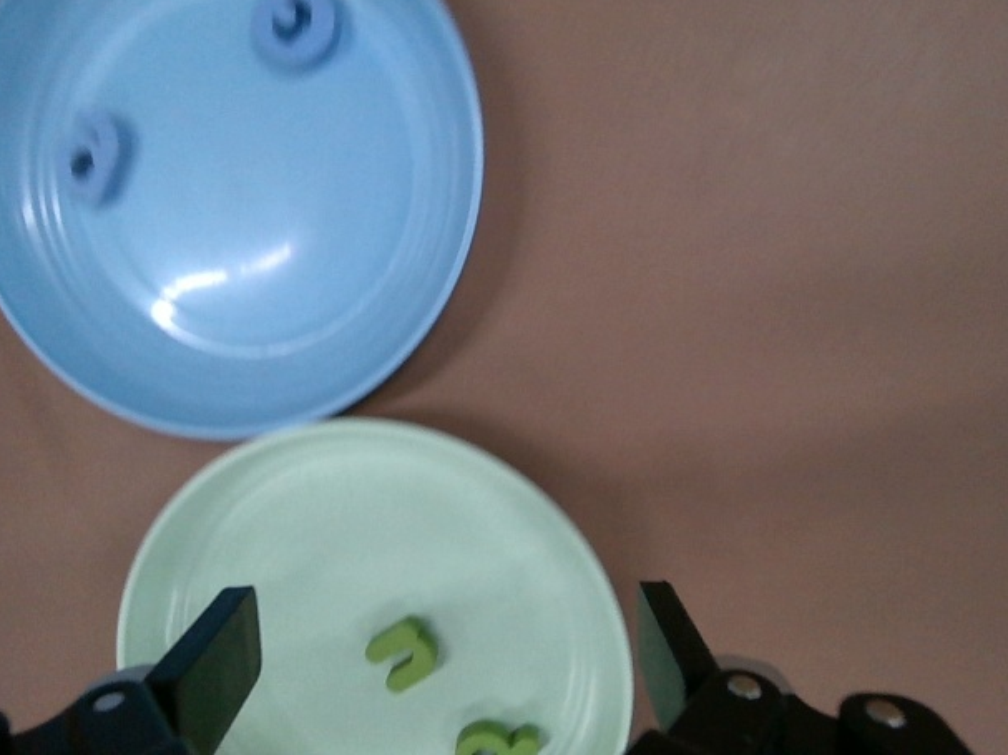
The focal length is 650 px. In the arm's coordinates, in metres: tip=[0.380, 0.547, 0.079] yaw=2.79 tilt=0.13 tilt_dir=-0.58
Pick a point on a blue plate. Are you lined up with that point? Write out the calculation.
Blue plate: at (221, 153)
Spot straight below the gripper: (488, 502)
Offset right in the image ≈ -0.102 m
Offset up in the image ≈ 0.132 m
Image right, in the arm's axes = (cos(yaw), sin(yaw)) = (cos(2.79), sin(2.79)) = (-0.939, 0.344)
Image up, in the arm's axes = (-sin(yaw), cos(yaw)) = (-0.344, -0.939)
Move = offset right × image right + offset up × image up = -0.102 × (-0.939, 0.344) + 0.132 × (-0.344, -0.939) = (0.050, -0.159) m
Goal = tip + move = (0.380, 0.547) + (0.050, -0.159) = (0.430, 0.388) m
Distance to move = √(0.050² + (-0.159)²) = 0.167 m
Lined up (within 0.02 m)? 0.167 ≥ 0.02, so no
